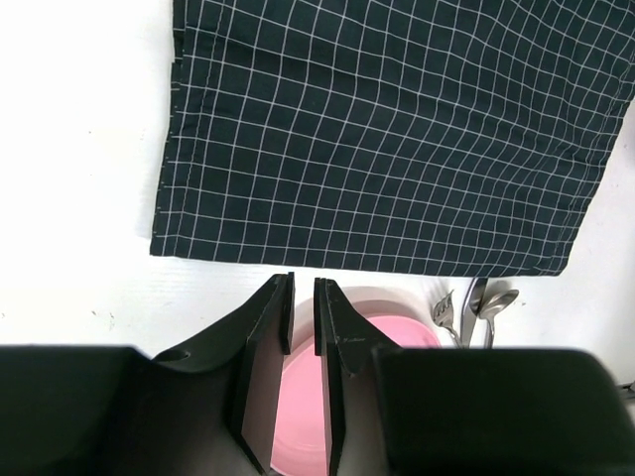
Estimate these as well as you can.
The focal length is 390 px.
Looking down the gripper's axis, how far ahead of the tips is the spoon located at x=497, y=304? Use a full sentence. The along-axis distance from the fingertips to the spoon located at x=497, y=304 works out to 13.8 centimetres.
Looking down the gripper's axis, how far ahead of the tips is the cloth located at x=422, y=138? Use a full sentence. The along-axis distance from the fingertips to the cloth located at x=422, y=138 works out to 17.0 centimetres.
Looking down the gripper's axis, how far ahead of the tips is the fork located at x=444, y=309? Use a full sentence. The along-axis distance from the fingertips to the fork located at x=444, y=309 works out to 12.1 centimetres.
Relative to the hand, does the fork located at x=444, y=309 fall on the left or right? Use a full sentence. To line up with the fork located at x=444, y=309, the gripper must shift right.
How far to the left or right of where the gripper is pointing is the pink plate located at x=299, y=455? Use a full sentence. With respect to the gripper tips, the lateral displacement of the pink plate located at x=299, y=455 is 1.3 centimetres left.
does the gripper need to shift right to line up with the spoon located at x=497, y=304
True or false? true
